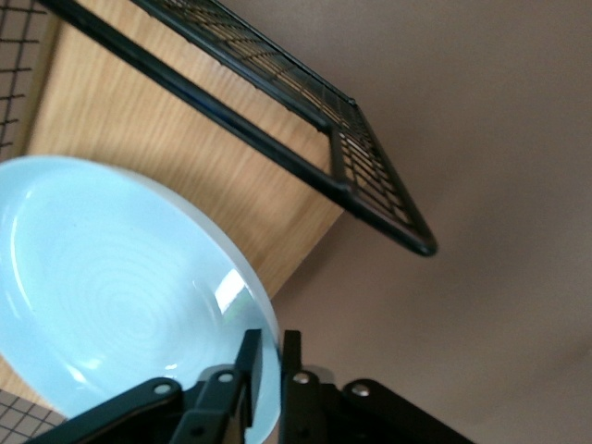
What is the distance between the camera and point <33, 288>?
Roughly 19 cm from the viewpoint.
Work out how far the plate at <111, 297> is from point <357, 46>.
Best guess: 26 cm.
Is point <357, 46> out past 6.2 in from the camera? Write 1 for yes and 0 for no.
1
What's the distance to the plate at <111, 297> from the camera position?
Around 18 cm.
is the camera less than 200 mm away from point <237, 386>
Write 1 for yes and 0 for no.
1
